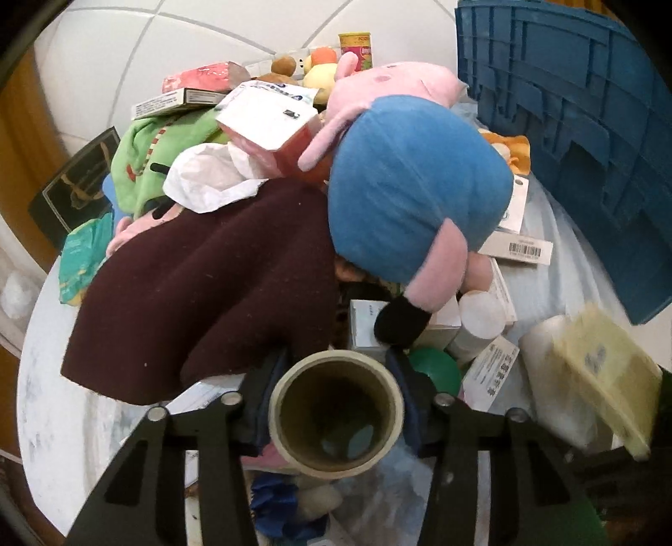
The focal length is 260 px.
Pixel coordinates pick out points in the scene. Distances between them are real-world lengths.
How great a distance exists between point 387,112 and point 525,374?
0.670 ft

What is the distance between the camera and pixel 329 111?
159 mm

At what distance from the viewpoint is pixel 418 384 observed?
86 millimetres

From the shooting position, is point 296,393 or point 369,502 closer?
point 296,393

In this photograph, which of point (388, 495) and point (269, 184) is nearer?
point (388, 495)

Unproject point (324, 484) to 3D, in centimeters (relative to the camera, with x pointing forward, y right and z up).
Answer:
(11.5, -0.6, -11.4)

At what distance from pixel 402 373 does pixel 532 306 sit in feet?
0.572

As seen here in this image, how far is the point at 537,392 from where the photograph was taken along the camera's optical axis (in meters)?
0.142

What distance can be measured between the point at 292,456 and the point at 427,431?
4.4 centimetres

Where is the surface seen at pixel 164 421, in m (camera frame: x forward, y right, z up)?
(0.059, -0.053, -0.042)

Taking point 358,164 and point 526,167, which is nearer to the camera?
point 358,164

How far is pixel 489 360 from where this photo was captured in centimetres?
15.2

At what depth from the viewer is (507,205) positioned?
0.106 metres

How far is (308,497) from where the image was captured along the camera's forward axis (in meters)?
0.104

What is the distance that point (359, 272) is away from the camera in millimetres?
143

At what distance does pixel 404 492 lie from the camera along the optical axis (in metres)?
0.124

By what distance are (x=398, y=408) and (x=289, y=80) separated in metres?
0.376
